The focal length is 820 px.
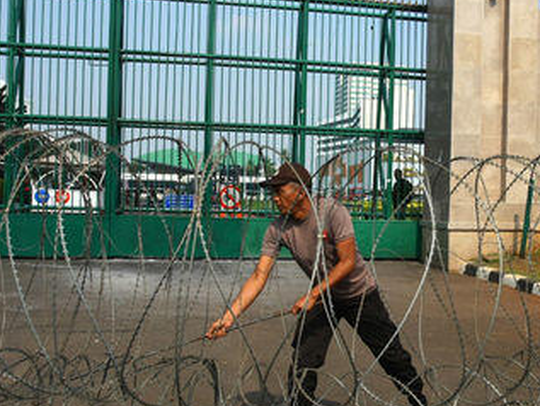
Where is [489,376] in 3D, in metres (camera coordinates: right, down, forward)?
(1.64, 1.30, 5.96)

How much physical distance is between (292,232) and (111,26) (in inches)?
426

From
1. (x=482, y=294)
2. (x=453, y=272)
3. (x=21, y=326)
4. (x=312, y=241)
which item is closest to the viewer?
(x=312, y=241)

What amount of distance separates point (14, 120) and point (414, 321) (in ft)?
28.7

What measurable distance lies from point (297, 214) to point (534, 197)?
10390 mm

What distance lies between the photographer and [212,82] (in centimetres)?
1469

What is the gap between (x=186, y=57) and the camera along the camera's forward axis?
14.7 m

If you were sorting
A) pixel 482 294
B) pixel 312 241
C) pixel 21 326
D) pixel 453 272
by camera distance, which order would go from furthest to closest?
pixel 453 272
pixel 482 294
pixel 21 326
pixel 312 241

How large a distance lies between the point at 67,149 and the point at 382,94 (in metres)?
10.6

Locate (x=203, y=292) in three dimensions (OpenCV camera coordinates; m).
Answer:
(-0.95, 1.32, 12.41)

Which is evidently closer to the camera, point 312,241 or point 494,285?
point 312,241

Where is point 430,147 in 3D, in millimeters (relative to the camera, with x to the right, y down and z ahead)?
(2906, -1014, 14720)

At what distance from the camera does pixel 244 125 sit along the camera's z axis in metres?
14.6

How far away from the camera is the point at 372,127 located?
15.1 m

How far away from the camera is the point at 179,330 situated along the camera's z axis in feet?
12.2

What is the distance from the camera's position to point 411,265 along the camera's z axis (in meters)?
14.7

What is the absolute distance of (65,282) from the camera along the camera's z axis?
43.8ft

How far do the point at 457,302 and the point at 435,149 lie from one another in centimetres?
465

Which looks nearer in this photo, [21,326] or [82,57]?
[21,326]

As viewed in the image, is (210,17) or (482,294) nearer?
(482,294)

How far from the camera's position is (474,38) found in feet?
45.0

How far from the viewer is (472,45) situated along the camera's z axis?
45.0 feet

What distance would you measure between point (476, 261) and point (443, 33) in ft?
13.3
